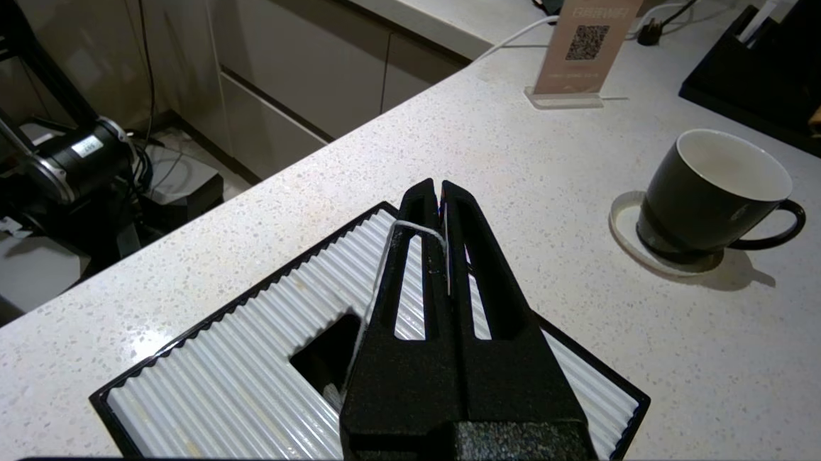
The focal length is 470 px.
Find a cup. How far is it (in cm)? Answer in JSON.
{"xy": [695, 220], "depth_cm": 37.7}
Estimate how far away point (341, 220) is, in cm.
40.3
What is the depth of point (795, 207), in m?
0.371
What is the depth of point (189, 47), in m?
1.344
